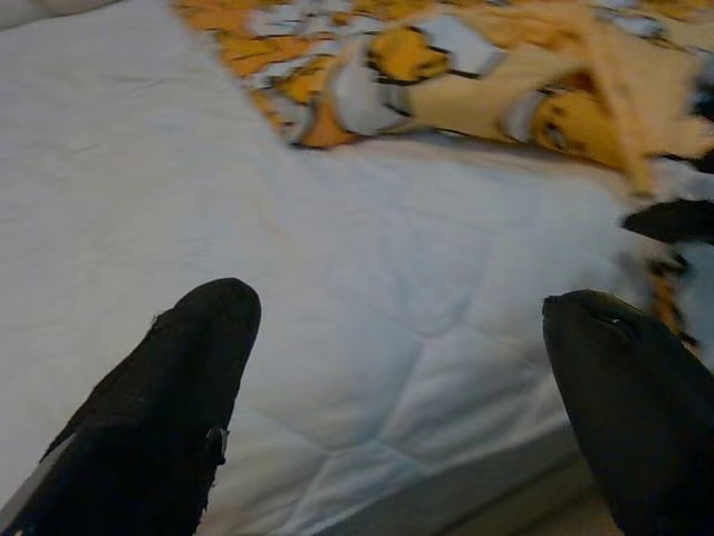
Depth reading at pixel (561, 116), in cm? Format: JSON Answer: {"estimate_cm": 40.6}
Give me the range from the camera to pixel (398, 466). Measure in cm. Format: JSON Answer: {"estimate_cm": 35.2}
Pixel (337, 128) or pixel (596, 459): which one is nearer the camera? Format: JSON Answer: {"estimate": "pixel (596, 459)"}
